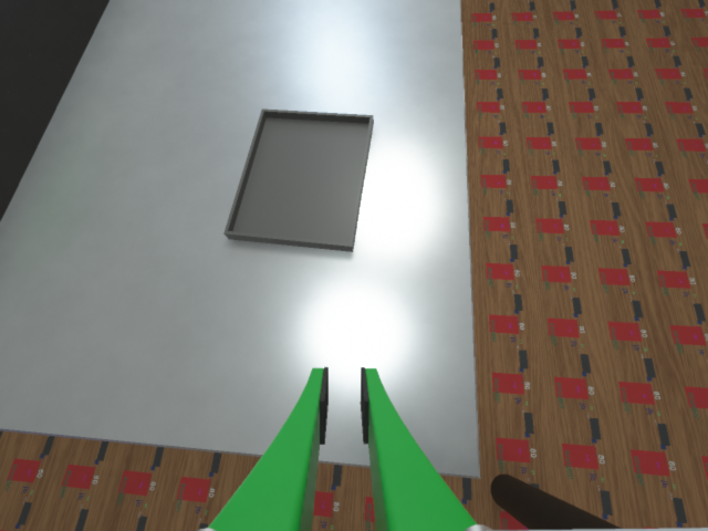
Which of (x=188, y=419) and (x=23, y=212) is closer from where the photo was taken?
(x=188, y=419)

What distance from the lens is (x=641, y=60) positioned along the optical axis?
1.641 m

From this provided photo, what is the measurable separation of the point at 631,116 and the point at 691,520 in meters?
1.435

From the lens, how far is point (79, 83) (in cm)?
52.5

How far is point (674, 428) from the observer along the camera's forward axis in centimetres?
109.8

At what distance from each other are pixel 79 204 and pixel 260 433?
1.158 ft

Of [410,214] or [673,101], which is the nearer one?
[410,214]

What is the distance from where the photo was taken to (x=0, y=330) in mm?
390

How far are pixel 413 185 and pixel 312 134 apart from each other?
0.142 meters

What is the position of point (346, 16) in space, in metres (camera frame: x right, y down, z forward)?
(-0.010, -0.363, 0.536)

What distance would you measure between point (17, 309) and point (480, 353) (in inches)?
45.74

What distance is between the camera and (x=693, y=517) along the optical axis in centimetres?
101.5

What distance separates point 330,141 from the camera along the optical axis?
17.65 inches

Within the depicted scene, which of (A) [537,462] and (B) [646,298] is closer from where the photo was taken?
(A) [537,462]

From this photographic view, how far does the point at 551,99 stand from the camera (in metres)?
1.597

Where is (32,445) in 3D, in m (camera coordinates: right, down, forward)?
(-1.062, 0.594, 1.218)

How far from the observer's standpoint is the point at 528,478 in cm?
107.8
